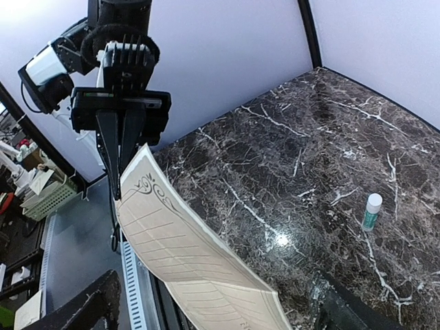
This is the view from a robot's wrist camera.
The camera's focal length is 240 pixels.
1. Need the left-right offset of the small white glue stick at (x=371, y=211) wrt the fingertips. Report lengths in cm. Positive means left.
-24.3
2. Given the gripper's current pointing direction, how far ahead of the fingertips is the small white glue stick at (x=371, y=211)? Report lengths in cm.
18.3
